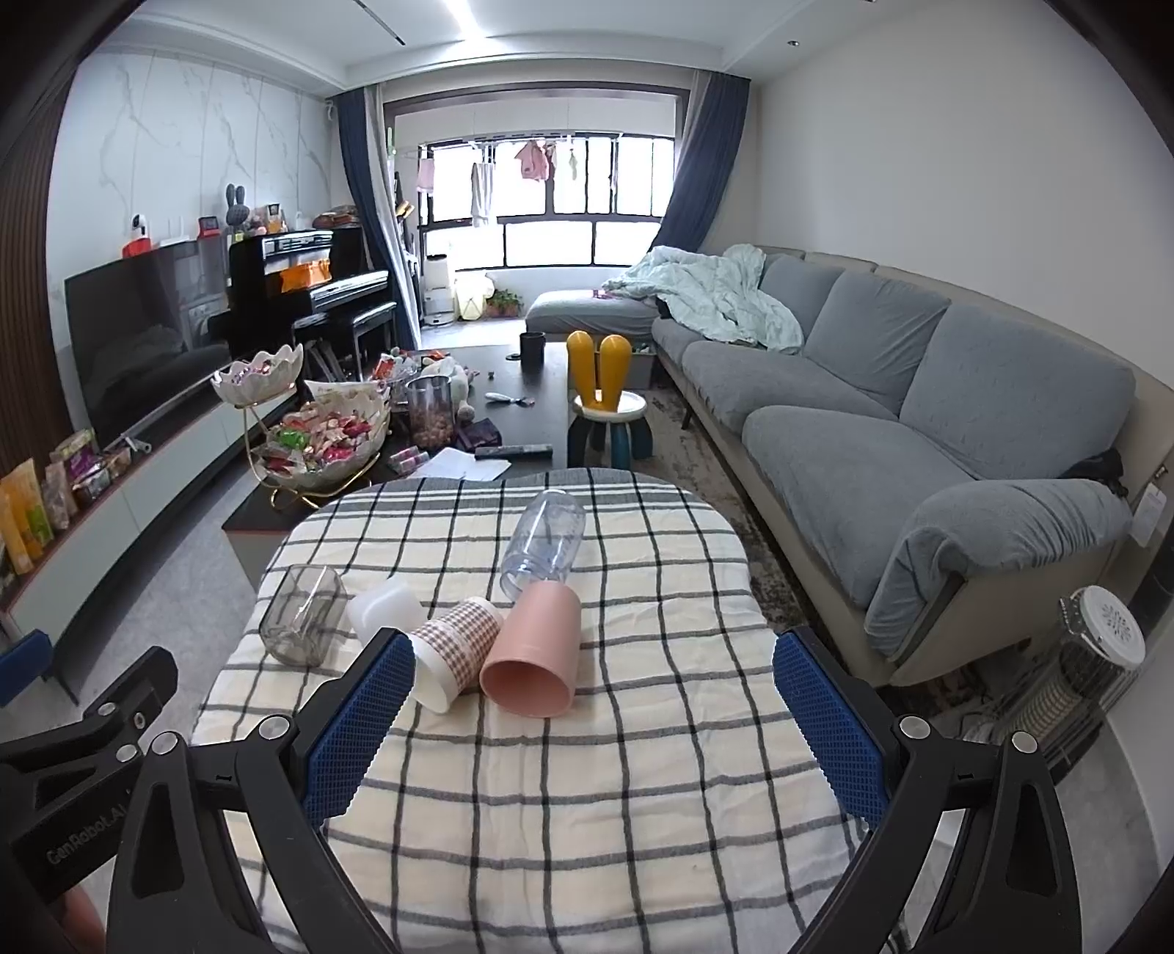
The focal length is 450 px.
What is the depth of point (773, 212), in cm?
253.5
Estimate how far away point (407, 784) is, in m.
0.28
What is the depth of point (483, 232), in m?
3.95
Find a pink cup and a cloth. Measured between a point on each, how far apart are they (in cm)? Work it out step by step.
Pink cup: at (536, 687), depth ≈ 34.9 cm
Cloth: at (711, 293), depth ≈ 221.9 cm
Gap across the image ≈ 147.4 cm
Depth gap = 221.9 - 34.9 = 187.0 cm
Total distance = sqrt(gap across the image^2 + depth gap^2) = sqrt(147.4^2 + 187.0^2) = 238.1 cm
